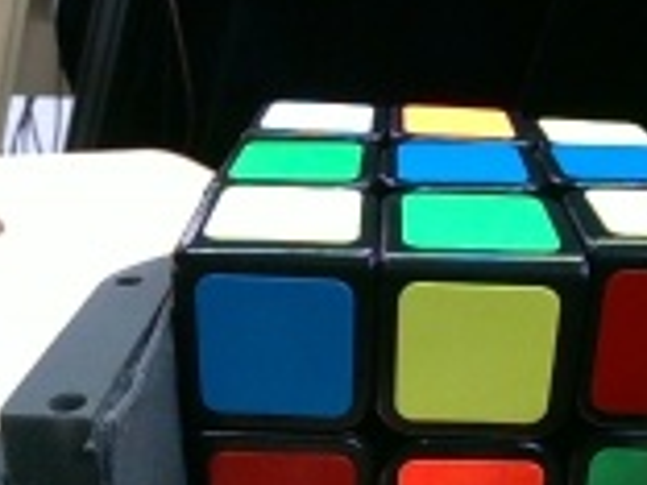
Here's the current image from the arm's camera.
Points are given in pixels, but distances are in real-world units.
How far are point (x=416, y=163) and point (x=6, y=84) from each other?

1.97 m.

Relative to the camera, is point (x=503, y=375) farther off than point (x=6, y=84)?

No.

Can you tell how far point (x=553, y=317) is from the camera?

0.09 m.

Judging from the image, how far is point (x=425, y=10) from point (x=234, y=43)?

0.37 m.

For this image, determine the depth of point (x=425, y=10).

1.43 m.

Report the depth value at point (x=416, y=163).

0.12 m.

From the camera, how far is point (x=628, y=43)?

1.26 m.

